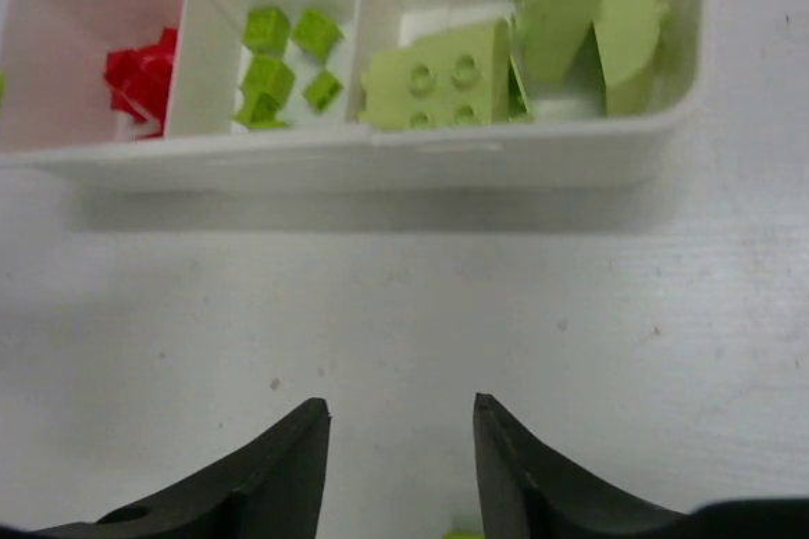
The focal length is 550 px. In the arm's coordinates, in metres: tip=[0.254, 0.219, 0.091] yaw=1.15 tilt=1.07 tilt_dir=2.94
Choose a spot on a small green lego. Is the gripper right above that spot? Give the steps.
Small green lego: pixel (316, 34)
Going straight down, the gripper lands at: (475, 412)
Error right in the picture ≈ -0.061 m
Error up in the picture ≈ 0.166 m
Picture right, in the arm's axes = (cos(yaw), sin(yaw)) = (cos(1.15), sin(1.15)) = (0.408, 0.913)
Picture up, in the arm's axes = (-sin(yaw), cos(yaw)) = (-0.913, 0.408)
Move = error right · picture right + error up · picture up = -0.061 · (0.408, 0.913) + 0.166 · (-0.913, 0.408) = (-0.176, 0.012) m
New position = tip + move = (0.254, 0.219) + (-0.176, 0.012) = (0.078, 0.231) m
Distance to move = √((-0.176)² + 0.012²) = 0.176 m
Lined up (within 0.02 m)? 0.176 ≥ 0.02, so no
